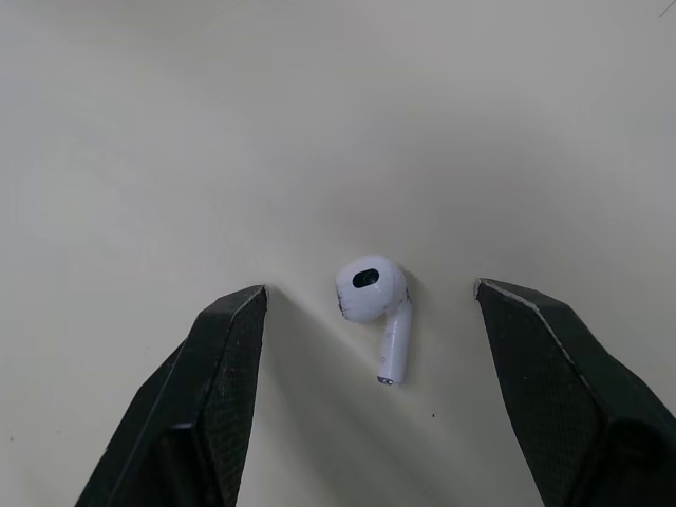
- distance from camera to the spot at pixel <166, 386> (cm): 6.3
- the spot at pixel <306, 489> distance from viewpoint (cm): 9.8
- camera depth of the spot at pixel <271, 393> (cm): 10.2
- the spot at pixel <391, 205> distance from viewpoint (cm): 10.5
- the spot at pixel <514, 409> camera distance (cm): 8.0
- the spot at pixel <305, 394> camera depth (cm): 10.1
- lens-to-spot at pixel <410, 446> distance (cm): 9.8
